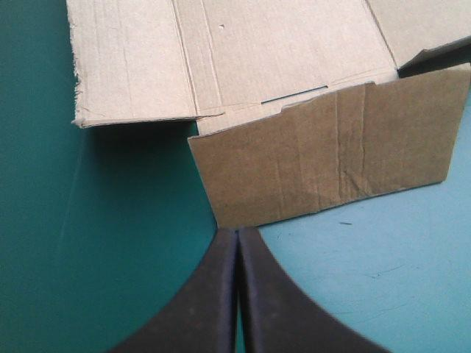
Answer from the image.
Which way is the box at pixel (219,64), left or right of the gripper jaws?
left

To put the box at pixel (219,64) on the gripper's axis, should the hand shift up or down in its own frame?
up

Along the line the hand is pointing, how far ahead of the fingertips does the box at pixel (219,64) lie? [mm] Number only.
242

